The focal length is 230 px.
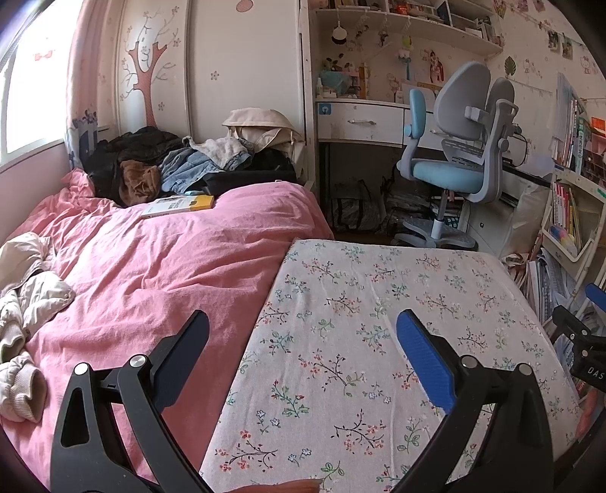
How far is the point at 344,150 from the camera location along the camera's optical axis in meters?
1.493

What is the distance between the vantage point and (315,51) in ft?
2.801

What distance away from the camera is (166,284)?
13.10 inches

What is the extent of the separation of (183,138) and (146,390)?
3.757 feet

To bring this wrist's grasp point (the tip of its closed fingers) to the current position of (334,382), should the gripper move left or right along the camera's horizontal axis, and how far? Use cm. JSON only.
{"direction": "right", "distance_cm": 3.7}

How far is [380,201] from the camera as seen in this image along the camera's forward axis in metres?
1.447

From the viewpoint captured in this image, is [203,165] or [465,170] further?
[203,165]

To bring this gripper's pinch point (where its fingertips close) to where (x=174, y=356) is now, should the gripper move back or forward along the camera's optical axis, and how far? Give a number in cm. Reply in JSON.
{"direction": "back", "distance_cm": 6.1}

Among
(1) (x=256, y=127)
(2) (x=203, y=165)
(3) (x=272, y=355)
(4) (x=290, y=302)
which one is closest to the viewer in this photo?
(3) (x=272, y=355)

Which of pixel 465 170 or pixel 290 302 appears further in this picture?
pixel 465 170

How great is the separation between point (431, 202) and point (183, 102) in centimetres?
160.7

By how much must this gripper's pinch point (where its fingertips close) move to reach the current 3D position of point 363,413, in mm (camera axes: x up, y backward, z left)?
(-141, -64, -65)

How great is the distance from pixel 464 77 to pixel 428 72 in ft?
3.078

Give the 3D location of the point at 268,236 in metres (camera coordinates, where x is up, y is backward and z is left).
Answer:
(0.021, -0.473, 0.068)

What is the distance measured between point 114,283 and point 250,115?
2.610 ft

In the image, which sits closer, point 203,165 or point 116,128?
point 203,165

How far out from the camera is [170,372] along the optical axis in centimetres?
6.4

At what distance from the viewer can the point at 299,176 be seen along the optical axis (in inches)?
39.66

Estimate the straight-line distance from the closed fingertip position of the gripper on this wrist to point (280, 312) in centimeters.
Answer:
21.1

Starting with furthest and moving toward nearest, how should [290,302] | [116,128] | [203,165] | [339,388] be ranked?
[116,128], [203,165], [290,302], [339,388]

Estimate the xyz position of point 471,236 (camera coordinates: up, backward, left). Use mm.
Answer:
(59, -1019, -916)

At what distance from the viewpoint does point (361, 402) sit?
208 millimetres

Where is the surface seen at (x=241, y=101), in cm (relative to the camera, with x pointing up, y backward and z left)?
(70.5, -94.6, 29.1)

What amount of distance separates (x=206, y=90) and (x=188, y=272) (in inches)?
42.04

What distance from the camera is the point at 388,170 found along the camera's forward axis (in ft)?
4.846

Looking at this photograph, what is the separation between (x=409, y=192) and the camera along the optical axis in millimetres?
1401

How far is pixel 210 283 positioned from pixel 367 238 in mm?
1162
